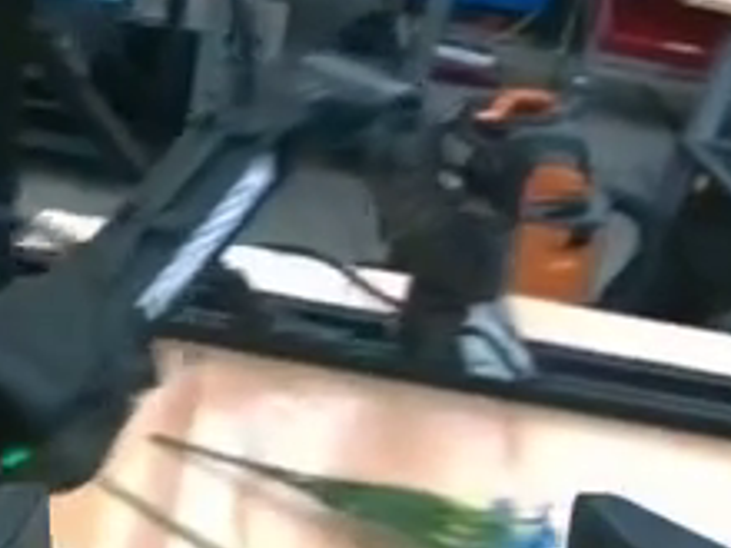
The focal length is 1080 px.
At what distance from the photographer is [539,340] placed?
0.966 m

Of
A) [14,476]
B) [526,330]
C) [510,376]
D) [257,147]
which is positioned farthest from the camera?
[526,330]

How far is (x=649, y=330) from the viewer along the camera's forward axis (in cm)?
104.1

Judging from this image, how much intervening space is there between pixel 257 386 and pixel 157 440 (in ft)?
0.362

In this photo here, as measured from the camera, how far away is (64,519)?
25.67 inches

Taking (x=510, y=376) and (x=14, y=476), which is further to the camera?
(x=510, y=376)

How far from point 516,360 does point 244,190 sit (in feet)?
1.456

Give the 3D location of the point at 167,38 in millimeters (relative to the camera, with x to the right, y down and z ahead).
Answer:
(-558, -656, 2992)

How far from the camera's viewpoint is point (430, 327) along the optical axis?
873mm

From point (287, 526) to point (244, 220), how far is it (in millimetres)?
267

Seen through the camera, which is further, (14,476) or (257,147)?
(257,147)

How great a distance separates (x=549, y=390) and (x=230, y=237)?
1.501 feet

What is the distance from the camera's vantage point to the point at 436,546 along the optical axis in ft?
2.238

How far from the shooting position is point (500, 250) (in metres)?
0.855

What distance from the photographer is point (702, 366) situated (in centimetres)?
99.4

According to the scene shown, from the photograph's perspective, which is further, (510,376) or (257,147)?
(510,376)

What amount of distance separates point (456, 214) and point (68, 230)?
1.217 ft

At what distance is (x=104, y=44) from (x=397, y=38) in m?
0.902

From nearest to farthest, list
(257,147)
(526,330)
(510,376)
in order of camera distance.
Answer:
(257,147) < (510,376) < (526,330)

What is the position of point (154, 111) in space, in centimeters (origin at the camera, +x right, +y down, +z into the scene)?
(-61.2, -46.6, 306.5)

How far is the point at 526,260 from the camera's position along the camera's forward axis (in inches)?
95.26

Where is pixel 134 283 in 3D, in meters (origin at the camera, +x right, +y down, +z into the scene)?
(-0.101, 0.004, 0.459)

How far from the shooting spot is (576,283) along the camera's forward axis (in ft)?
8.134
